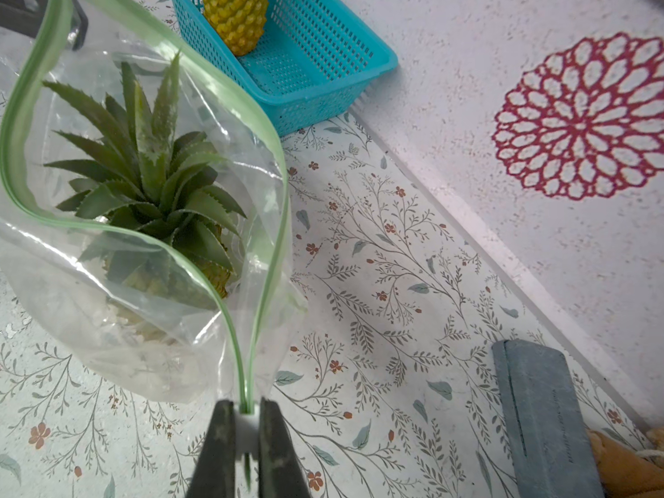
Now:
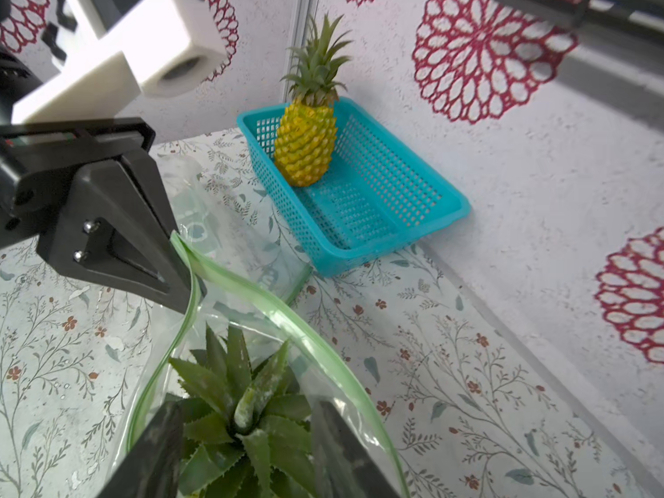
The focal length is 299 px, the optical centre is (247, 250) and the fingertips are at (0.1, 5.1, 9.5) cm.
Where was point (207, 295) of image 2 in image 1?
[91, 29]
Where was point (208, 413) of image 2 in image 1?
[110, 154]
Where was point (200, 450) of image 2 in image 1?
[101, 187]
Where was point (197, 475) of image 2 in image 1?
[98, 205]
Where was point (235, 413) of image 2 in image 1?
[135, 144]
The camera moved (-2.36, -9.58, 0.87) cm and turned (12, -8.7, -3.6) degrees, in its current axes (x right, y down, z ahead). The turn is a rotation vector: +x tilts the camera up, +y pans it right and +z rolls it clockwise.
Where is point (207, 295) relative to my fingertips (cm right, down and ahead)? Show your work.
In image 1: (91, 29)
Lens distortion: small, but non-square pixels can throw off triangulation
Depth by eye ≈ 16.7 cm
Right of the camera ≈ -2.2 cm
Down from the camera ≈ 2.3 cm
Offset = (right, down, depth) - fingertips = (-2.2, 2.3, 16.7) - (0.1, 5.1, 9.5) = (-2.3, -2.8, 7.2) cm
Between the fingers? no
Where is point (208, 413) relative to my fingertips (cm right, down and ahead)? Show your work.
In image 1: (110, 154)
Lens distortion: small, but non-square pixels can throw off triangulation
Depth by eye ≈ 16.1 cm
Right of the camera ≈ -2.1 cm
Down from the camera ≈ 8.2 cm
Offset = (right, down, depth) - fingertips = (-2.1, 8.2, 16.1) - (0.1, 5.1, 9.5) = (-2.2, 3.1, 6.6) cm
Between the fingers? no
